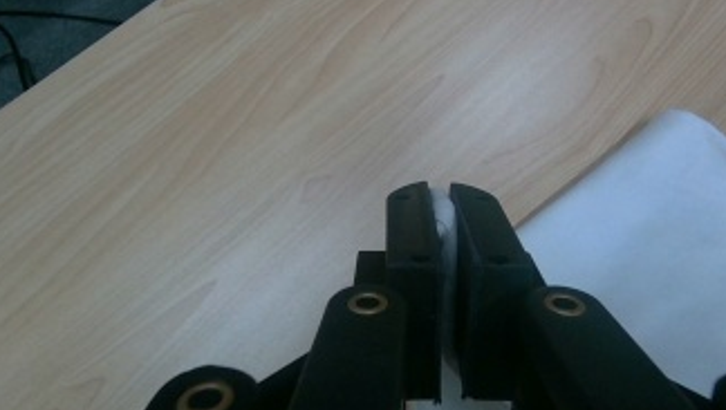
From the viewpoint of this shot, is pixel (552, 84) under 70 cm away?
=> Yes
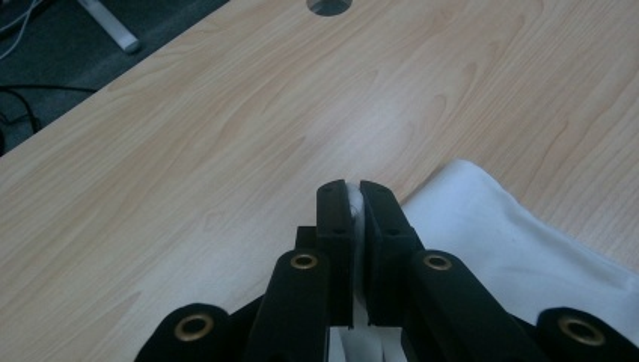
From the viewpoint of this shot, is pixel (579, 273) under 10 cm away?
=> No
